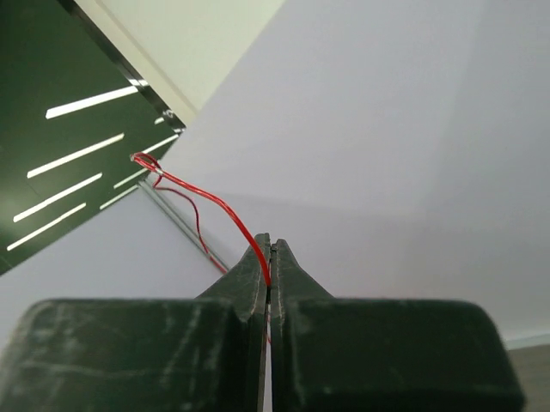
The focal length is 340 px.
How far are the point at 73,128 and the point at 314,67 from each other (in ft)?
9.926

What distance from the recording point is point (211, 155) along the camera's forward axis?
3.039ft

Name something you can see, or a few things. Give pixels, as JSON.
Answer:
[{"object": "red cable", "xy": [229, 210]}]

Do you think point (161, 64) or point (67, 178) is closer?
point (161, 64)

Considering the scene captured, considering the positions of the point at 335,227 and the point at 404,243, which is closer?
the point at 404,243

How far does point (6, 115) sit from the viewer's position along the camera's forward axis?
2.744 m

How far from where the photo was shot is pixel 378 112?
67.6cm

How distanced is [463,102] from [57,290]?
966 millimetres

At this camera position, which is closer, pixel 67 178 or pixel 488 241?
pixel 488 241

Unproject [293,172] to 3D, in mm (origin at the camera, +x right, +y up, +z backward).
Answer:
(43, 82, -842)

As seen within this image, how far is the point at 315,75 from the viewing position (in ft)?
2.270

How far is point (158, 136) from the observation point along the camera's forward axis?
3367mm

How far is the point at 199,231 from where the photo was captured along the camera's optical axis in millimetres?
1120

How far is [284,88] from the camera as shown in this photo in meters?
0.736

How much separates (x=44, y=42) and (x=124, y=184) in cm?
139.1

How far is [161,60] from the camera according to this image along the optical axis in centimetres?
102.7

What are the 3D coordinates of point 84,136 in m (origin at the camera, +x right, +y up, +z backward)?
(-1.764, 0.641, -3.071)

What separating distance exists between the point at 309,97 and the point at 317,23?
5.62 inches
